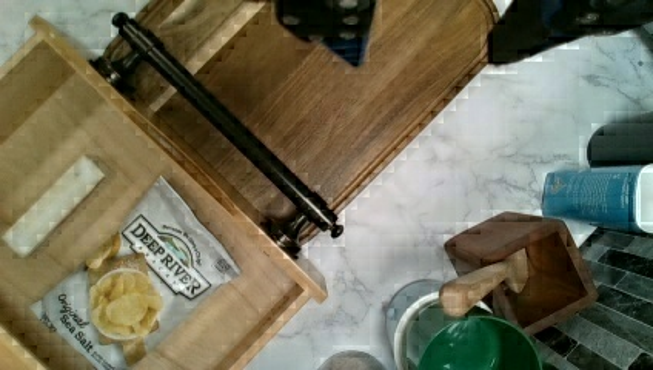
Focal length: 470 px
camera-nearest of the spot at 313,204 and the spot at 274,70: The spot at 313,204.
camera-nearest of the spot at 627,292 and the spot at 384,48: The spot at 627,292.
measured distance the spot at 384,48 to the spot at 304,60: 92 mm.
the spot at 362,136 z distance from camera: 542 mm.
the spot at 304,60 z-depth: 538 mm.
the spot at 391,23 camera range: 542 mm.
